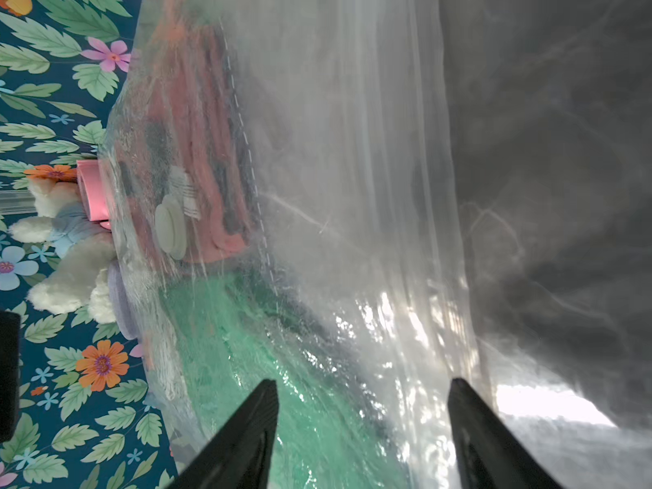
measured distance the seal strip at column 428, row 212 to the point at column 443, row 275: 2.6 cm
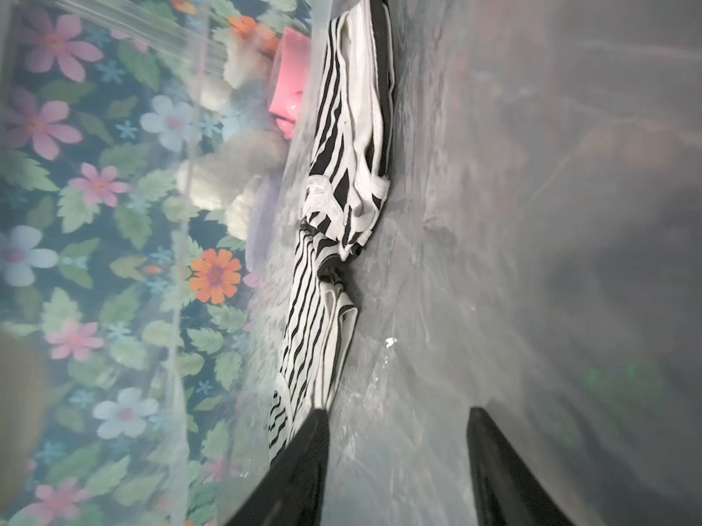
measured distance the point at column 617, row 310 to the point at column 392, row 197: 13.3 cm
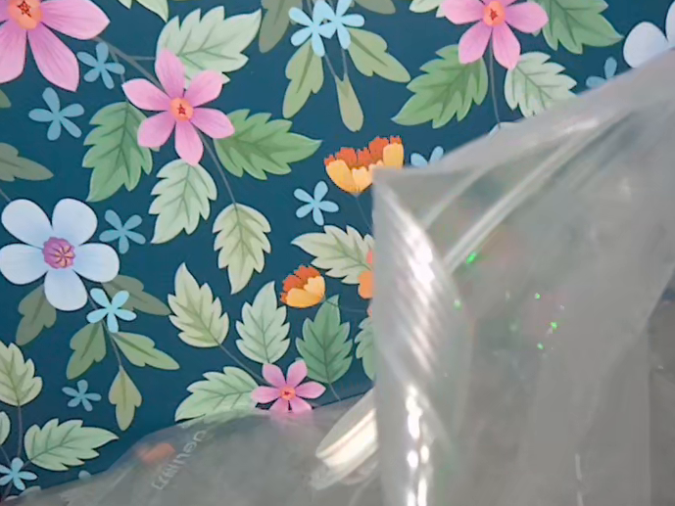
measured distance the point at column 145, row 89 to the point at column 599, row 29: 32.7 cm
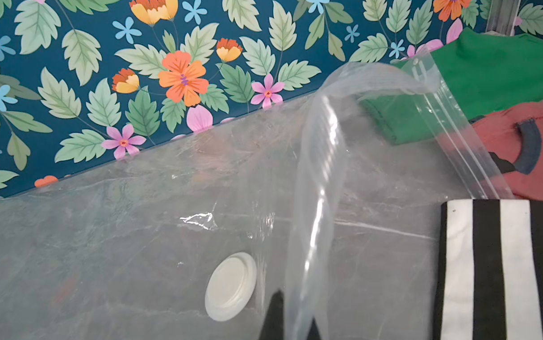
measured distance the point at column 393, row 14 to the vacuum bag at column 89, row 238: 52.7 cm
